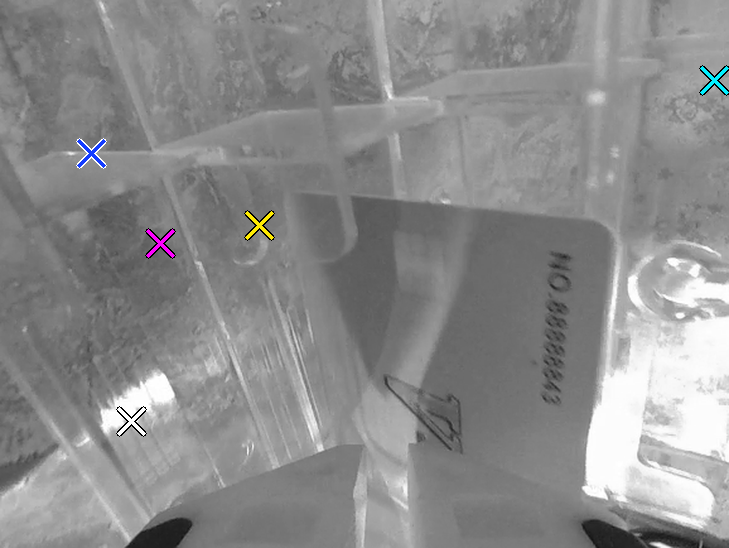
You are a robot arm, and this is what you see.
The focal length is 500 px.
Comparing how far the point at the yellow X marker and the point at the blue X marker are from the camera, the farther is the point at the yellow X marker.
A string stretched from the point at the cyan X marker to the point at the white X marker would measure 45.2 centimeters.
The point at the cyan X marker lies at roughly 37.0 centimeters from the camera.
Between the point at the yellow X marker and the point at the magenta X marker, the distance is 2.4 centimeters.
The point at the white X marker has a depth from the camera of 10.0 centimeters.
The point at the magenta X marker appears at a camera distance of 9.8 centimeters.
